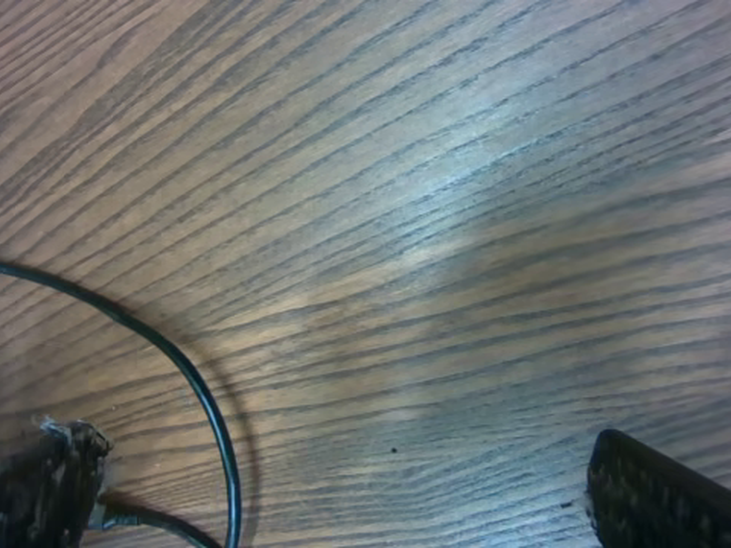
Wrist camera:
1. Give the depth of the point at x=559, y=235 relative to the camera.
15.7 cm
2. How far from the camera would you say the point at x=602, y=405 is?
15.9 cm
3. If I'm looking through this camera, how far away is the point at x=87, y=117?
19.9 cm
4. From the camera, how far is the point at x=713, y=110?
14.2 cm
5. What's the z-distance of the point at x=635, y=458 from the camera?
8.2 cm
6. Depth of the point at x=47, y=382 from the viewer?
22.1 cm
7. Where along the depth axis is the point at x=679, y=47, counting from the camera?
14.2 cm
